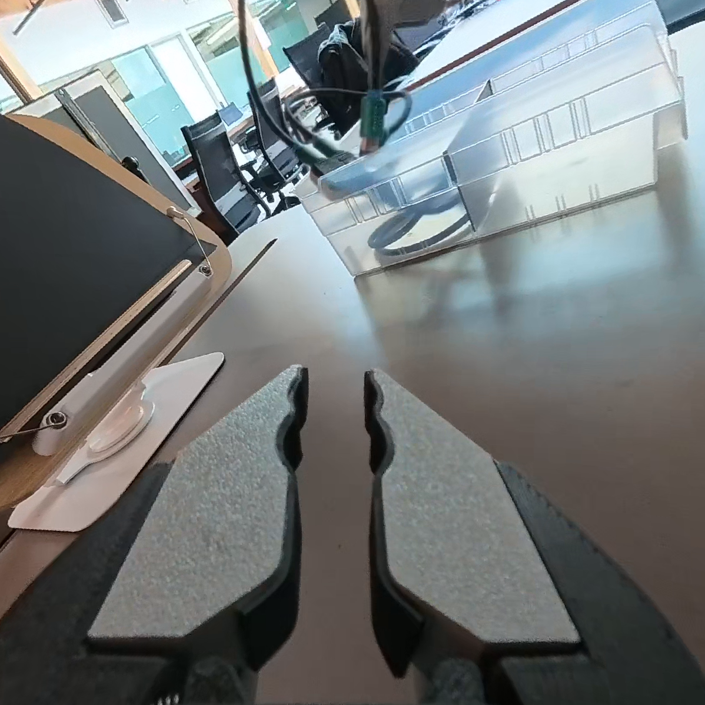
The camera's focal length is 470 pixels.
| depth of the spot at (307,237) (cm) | 72.3 |
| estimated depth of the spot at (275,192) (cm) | 428.4 |
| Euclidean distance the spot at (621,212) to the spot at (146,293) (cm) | 36.2 |
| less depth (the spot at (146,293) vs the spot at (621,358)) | spot at (621,358) |
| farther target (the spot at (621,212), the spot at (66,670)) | spot at (621,212) |
